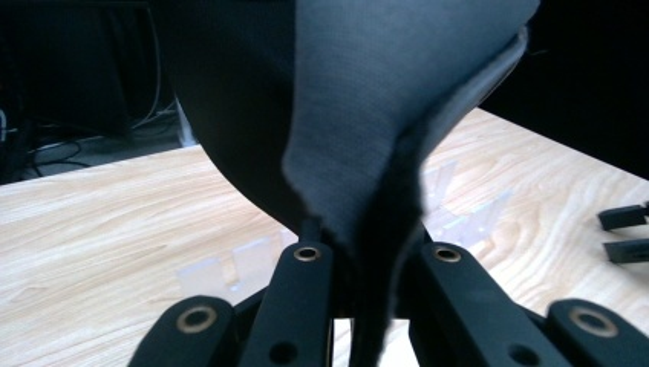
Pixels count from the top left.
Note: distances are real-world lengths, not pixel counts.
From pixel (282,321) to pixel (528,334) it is 3.9 cm.
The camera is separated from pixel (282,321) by 5.5 cm.
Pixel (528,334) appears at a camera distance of 5.2 cm.
